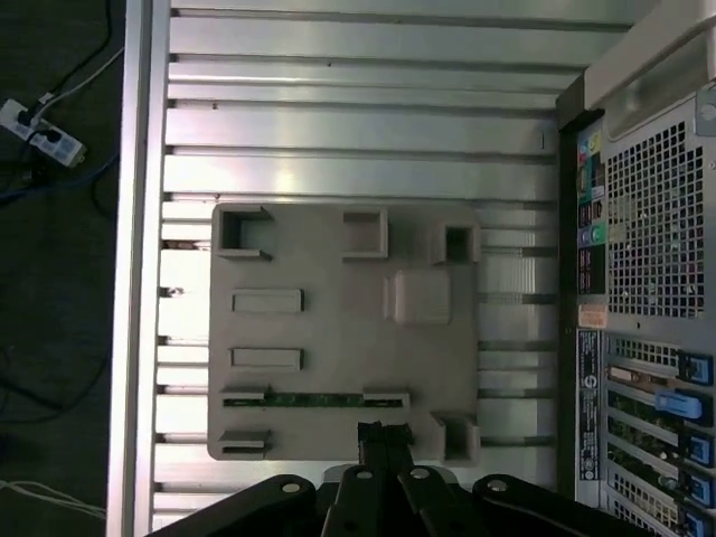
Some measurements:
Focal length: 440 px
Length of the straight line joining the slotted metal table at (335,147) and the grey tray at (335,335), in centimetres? Around 15.4 cm
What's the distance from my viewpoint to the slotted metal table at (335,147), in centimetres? Around 36.7 cm
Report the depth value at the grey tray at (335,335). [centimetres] Around 35.3 cm
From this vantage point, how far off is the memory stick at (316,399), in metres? Around 0.347 m
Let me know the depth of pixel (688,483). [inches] Around 9.1 in
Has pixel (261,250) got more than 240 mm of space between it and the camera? Yep
